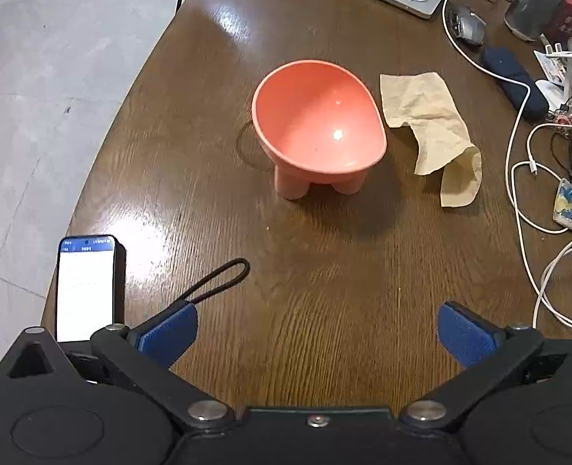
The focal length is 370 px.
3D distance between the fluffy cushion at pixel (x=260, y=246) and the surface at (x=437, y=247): Not in frame
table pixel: (x=334, y=283)
